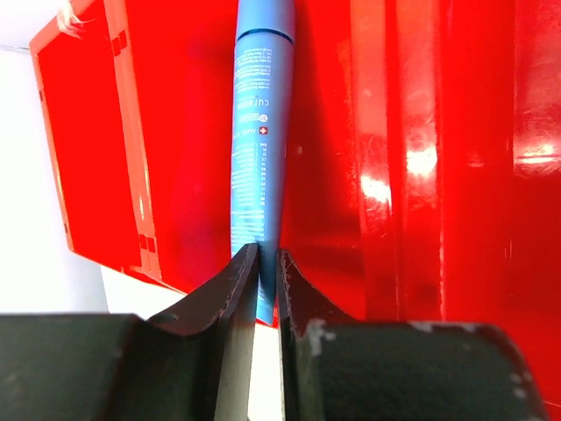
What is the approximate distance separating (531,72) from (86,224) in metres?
0.26

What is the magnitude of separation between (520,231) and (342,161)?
0.261 ft

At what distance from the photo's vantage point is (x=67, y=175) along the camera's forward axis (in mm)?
232

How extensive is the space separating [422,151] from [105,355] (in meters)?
0.07

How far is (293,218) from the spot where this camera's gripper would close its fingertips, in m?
0.05

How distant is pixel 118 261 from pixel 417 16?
0.24m

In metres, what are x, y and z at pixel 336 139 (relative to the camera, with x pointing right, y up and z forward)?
(0.028, 0.037, 0.170)

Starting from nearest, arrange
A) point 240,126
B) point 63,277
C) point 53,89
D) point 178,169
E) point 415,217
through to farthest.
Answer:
point 415,217, point 240,126, point 178,169, point 53,89, point 63,277

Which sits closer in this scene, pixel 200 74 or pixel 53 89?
pixel 200 74

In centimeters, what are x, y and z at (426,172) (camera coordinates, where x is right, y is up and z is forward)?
(3.3, 0.9, 7.7)

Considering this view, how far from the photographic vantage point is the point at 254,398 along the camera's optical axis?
0.307 ft

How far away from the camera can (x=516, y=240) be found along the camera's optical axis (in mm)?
124

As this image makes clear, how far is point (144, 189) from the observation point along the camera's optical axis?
15.3 cm

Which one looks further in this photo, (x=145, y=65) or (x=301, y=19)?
(x=301, y=19)

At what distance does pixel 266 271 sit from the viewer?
0.373 ft

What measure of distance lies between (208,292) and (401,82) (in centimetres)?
7.0

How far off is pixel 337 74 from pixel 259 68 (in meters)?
0.04

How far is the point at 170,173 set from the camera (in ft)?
0.52

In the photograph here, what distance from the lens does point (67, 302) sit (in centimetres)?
45.6

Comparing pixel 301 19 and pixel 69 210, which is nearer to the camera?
pixel 301 19

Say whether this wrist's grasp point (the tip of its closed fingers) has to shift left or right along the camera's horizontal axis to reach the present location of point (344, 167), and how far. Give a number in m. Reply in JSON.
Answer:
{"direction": "right", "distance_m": 0.037}

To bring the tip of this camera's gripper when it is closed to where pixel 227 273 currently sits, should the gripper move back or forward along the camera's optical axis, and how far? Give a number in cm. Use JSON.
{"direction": "back", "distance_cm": 4.1}

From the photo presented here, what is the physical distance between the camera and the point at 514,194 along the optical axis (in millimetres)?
121

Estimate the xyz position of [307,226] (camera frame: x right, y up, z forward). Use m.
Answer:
(0.016, -0.007, 0.191)

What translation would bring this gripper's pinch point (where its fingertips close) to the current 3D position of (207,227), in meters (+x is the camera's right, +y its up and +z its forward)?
(-0.031, 0.010, 0.025)

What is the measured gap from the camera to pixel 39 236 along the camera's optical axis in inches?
16.95

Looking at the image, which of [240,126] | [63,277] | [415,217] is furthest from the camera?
[63,277]
